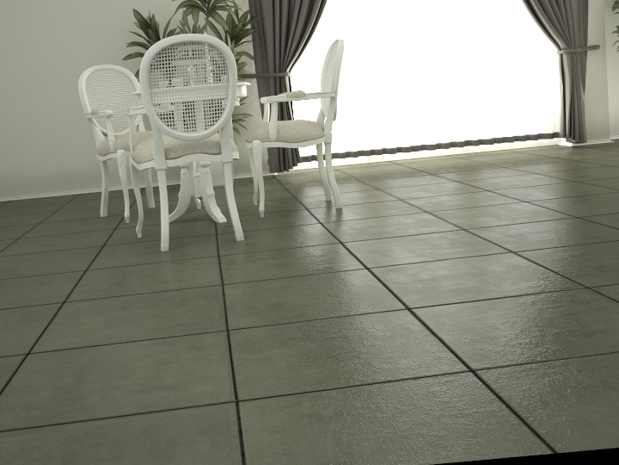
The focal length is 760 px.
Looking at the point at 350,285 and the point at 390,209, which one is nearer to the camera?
the point at 350,285

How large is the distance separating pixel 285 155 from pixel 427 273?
4.15 m

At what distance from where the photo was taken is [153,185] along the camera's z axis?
7.08m

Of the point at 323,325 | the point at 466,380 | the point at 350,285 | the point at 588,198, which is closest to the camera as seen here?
the point at 466,380

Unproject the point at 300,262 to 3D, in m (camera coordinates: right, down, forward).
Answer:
(-0.04, 0.13, 3.32)

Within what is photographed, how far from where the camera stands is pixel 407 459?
1507 mm

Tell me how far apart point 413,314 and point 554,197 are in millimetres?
2386

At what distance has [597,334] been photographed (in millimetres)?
2116

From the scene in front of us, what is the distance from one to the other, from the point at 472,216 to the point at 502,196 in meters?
0.69

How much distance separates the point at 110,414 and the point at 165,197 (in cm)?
210

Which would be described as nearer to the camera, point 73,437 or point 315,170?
point 73,437

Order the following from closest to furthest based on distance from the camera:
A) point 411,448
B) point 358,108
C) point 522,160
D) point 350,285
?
point 411,448
point 350,285
point 522,160
point 358,108

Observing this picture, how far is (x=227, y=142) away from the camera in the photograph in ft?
12.7

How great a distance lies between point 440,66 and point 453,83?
0.22 metres

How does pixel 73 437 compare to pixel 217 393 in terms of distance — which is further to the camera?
pixel 217 393

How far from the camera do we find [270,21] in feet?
22.1

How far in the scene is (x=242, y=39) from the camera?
6.58 metres

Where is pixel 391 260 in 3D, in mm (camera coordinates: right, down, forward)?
(343, 115, 3209)

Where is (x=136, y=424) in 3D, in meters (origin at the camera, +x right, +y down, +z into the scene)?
(-0.40, 0.44, 1.77)

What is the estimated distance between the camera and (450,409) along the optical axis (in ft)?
5.63

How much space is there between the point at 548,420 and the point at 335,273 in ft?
4.94

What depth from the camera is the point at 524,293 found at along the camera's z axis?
2.57 meters

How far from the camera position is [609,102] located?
25.9 feet
